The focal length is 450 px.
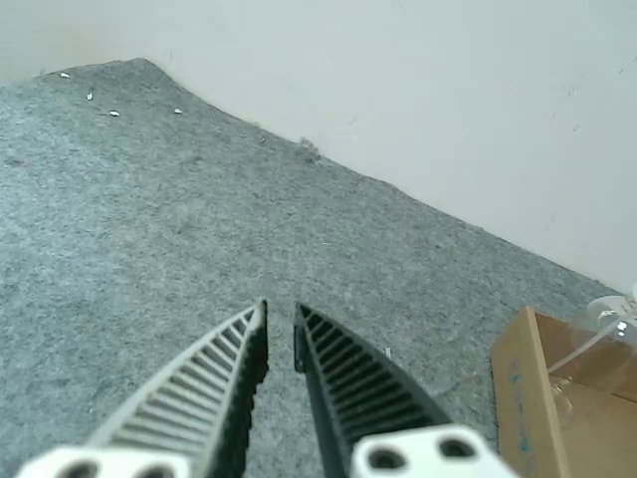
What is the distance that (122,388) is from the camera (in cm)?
24.9

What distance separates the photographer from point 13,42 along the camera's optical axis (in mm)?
636

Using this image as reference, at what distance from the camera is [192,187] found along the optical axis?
1.347 feet

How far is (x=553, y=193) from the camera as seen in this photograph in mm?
441

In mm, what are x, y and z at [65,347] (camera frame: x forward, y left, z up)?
(260, 145, -61)

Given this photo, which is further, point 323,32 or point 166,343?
point 323,32

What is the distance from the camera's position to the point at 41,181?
1.201ft

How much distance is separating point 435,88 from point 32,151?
372 millimetres

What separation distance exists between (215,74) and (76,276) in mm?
318

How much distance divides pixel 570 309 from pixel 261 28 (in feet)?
1.36

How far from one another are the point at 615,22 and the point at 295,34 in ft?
0.93

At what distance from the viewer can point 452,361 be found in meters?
0.33

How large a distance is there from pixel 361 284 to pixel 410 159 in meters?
0.18

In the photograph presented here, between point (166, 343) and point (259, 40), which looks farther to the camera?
point (259, 40)

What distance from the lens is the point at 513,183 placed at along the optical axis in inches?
17.78

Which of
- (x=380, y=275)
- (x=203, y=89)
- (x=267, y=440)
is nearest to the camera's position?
(x=267, y=440)

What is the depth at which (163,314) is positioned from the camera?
29.4 cm

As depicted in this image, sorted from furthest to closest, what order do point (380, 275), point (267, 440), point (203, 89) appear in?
point (203, 89) → point (380, 275) → point (267, 440)

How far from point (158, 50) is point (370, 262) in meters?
0.38

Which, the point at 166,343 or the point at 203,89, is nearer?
the point at 166,343

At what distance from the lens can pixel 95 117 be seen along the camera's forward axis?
18.18 inches

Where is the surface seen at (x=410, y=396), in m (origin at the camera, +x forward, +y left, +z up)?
(0.090, -0.019, -0.031)

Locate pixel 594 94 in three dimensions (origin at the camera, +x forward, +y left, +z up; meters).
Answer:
(0.386, -0.238, 0.126)
